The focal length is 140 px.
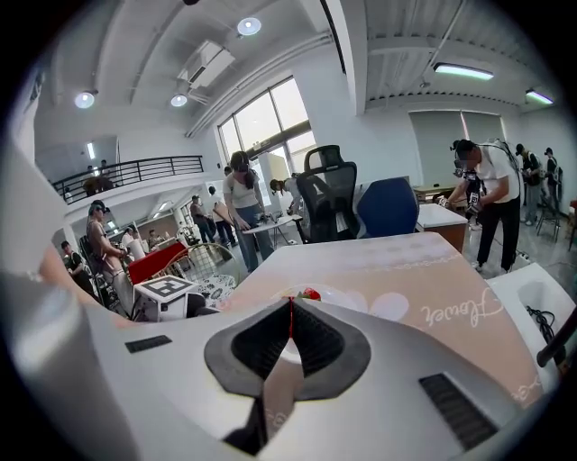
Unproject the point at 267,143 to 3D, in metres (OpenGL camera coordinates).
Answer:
(-0.756, 2.867, -3.995)

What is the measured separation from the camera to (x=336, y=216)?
107.7cm

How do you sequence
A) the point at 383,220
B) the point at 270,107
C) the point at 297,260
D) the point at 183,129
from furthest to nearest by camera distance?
the point at 183,129 → the point at 270,107 → the point at 383,220 → the point at 297,260

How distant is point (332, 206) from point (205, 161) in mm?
6280

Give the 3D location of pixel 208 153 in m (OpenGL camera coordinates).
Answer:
(-3.423, 3.243, -4.759)

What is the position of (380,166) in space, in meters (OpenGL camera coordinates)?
(2.214, 1.581, -2.784)

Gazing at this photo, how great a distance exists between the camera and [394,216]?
0.76m

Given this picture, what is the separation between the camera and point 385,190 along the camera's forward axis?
80.4cm

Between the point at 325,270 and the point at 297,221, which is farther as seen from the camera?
the point at 297,221

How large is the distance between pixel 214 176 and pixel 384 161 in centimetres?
597.9

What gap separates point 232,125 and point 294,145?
109.51 inches

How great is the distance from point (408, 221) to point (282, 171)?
3233 mm

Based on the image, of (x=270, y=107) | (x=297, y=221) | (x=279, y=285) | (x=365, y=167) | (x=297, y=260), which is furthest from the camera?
(x=270, y=107)

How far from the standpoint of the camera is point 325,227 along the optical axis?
111.8cm

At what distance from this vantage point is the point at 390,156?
2593 millimetres

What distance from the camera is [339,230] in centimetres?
108.1

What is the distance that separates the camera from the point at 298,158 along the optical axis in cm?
393.9

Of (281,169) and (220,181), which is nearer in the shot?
(281,169)

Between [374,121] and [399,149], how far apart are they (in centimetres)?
92.1

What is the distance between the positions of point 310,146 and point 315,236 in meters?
3.62

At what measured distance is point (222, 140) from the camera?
4585 millimetres

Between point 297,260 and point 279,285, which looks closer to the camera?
point 279,285

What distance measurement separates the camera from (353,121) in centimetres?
263.3
